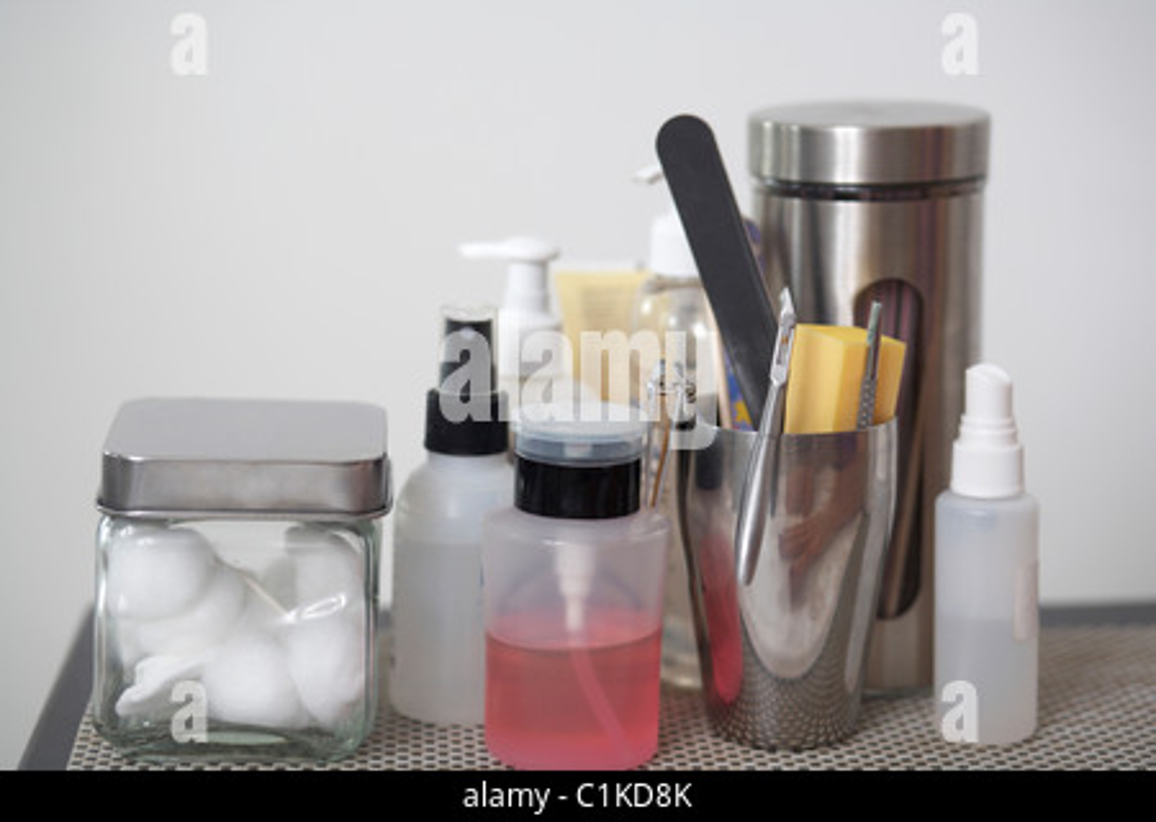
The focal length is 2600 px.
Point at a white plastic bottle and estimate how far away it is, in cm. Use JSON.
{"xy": [450, 530], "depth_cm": 94.5}
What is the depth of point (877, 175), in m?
0.947
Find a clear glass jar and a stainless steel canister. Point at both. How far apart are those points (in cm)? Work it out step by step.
Clear glass jar: at (237, 581), depth ≈ 89.6 cm
Stainless steel canister: at (897, 258), depth ≈ 95.6 cm
Difference across the image ≈ 26.1 cm
Depth difference = 95.6 - 89.6 = 6.0 cm
Distance = √(difference across the image² + depth difference²) = √(26.1² + 6.0²) = 26.8 cm
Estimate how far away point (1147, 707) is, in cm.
98.2
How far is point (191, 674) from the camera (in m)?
0.895
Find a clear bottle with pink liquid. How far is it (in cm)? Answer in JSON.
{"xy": [574, 597], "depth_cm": 90.2}
